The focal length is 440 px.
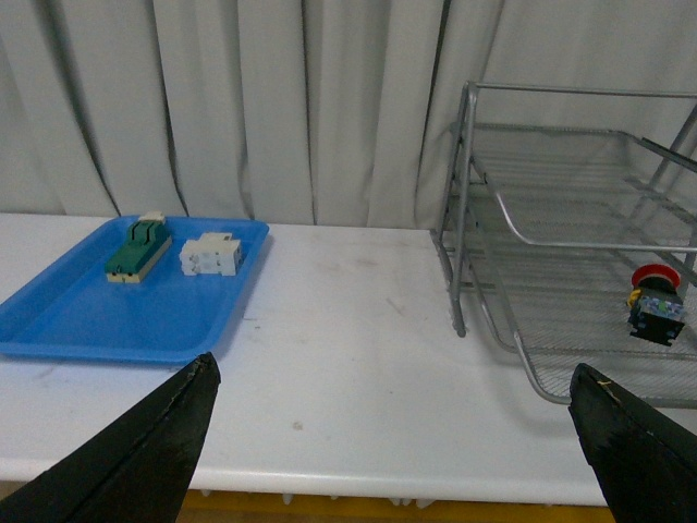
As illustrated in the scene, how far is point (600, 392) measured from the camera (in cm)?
8.8

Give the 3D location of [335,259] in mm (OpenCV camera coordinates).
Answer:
(-18, -12, 667)

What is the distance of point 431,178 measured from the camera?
2.268 feet

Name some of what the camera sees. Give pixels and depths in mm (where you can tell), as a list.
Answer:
- blue tray [110,316]
- silver wire-mesh rack [566,218]
- green-and-cream block [136,248]: 618 mm
- button [656,272]: 406 mm
- white table [349,328]: 522 mm
- white terminal block [209,254]: 603 mm

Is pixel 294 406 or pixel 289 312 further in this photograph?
pixel 289 312

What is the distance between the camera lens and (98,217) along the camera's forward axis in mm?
762

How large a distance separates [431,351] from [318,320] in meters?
0.141

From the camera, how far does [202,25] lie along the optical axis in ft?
1.893

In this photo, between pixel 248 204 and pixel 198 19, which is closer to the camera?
pixel 198 19

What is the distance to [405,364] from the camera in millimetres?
472

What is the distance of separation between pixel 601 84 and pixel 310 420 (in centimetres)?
59.8

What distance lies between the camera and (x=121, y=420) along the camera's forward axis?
76mm

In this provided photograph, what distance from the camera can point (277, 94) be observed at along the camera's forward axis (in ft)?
2.047

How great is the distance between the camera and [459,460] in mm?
371

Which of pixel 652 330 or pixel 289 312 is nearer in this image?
pixel 652 330

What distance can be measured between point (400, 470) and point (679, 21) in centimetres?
65.9

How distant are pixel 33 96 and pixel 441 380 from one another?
69.3 cm

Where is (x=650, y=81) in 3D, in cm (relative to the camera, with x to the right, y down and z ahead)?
(42.5, -26.2, 60.5)
